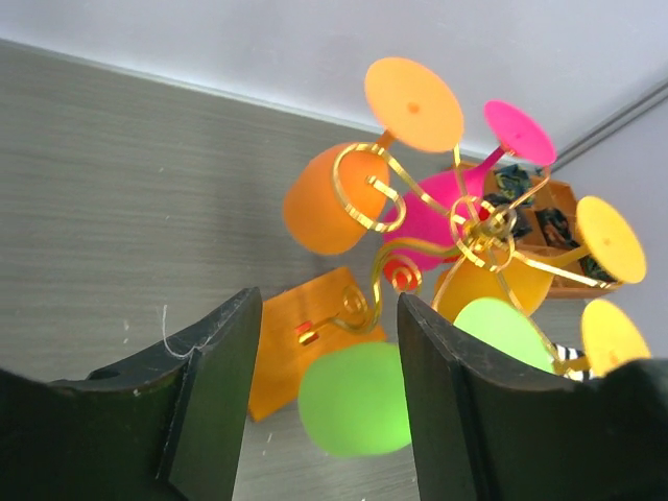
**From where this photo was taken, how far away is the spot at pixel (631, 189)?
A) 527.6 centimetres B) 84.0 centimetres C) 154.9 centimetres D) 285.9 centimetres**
B)

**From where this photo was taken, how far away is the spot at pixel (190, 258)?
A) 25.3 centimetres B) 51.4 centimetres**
B)

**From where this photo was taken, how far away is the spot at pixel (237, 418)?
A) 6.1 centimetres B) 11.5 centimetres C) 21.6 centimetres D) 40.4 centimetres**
B)

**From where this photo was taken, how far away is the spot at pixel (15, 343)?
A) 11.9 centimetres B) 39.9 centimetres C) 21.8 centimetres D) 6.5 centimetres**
B)

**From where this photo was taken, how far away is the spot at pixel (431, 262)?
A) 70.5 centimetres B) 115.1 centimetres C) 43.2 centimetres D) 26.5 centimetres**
C)

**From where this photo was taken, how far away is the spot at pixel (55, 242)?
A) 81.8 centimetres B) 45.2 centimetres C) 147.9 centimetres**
B)

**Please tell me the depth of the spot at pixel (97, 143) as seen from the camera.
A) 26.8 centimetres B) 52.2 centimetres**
B)

